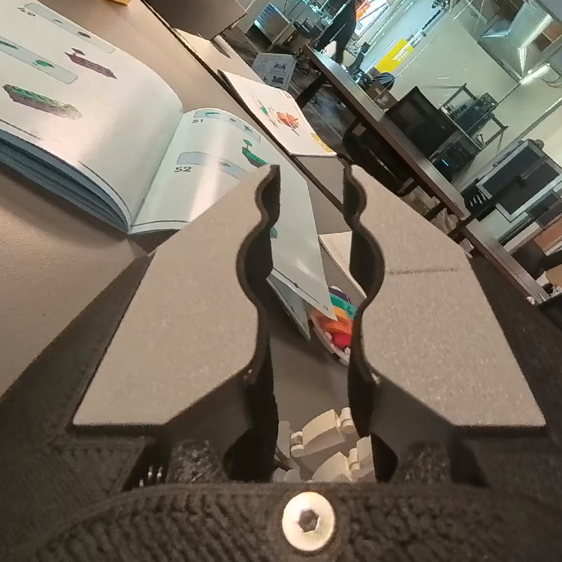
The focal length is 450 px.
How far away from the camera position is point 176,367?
0.252 ft

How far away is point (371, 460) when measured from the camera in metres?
0.166

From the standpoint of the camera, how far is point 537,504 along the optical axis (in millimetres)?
58

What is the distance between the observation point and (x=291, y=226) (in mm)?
290

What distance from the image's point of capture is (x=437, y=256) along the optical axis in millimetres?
93

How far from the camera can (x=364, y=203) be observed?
0.111 metres

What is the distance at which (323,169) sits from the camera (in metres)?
0.523

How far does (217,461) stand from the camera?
6.7 cm

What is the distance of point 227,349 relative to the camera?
79 millimetres
